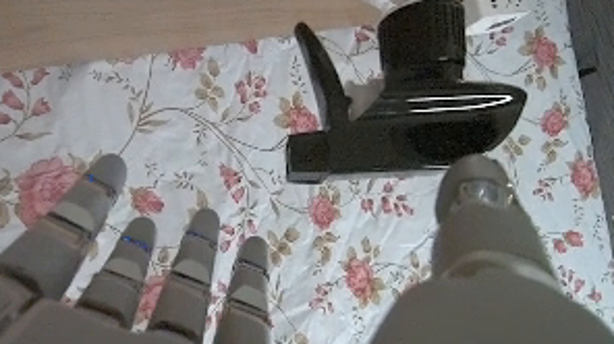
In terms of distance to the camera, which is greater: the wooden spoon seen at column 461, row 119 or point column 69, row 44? This image doesn't seem to have a wooden spoon in it.
How far away from the viewer does the pump seen at column 413, row 100 sit in inches? Measured from the camera, the pump seen at column 413, row 100 is 7.1 inches away.
